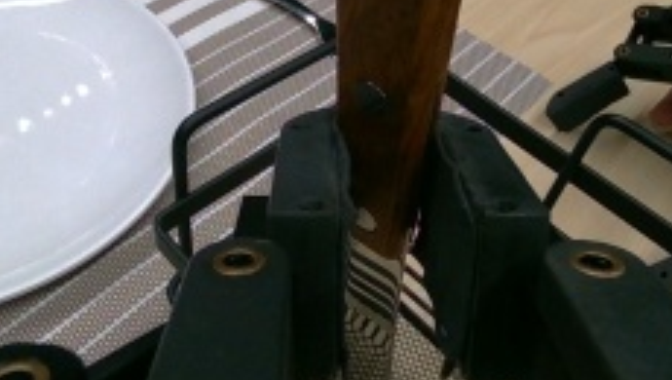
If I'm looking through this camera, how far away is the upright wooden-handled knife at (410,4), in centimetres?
8 centimetres
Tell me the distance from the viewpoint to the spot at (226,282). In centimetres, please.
7 centimetres
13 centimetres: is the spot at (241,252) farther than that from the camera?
no
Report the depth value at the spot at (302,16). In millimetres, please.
355 millimetres
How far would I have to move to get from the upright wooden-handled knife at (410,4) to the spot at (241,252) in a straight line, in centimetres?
4 centimetres
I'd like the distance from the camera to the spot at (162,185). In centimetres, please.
26 centimetres
